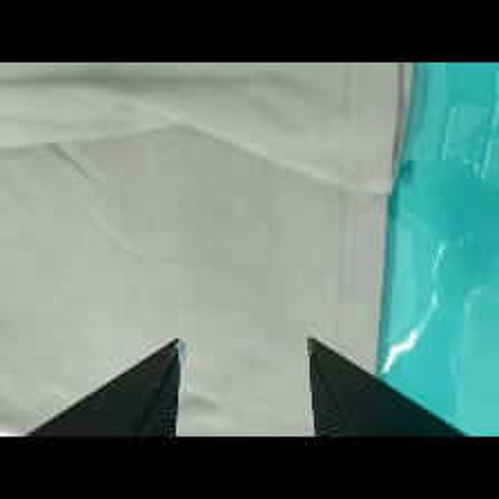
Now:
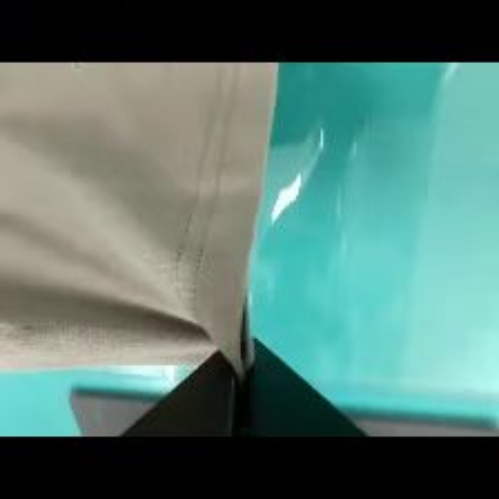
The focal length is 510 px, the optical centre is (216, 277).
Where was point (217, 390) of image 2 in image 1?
on the gripper
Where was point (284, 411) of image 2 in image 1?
on the gripper
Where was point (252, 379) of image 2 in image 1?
on the gripper
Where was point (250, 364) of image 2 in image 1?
on the gripper
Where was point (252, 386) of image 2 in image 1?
on the gripper
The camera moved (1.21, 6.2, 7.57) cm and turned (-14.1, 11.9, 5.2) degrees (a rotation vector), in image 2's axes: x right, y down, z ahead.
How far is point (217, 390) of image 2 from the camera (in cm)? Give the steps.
Same point in image 1: it moves with the camera, so can't triangulate
Depth ≈ 12.5 cm
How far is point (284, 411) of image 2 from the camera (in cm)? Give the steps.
Same point in image 1: it moves with the camera, so can't triangulate
Depth ≈ 11.4 cm
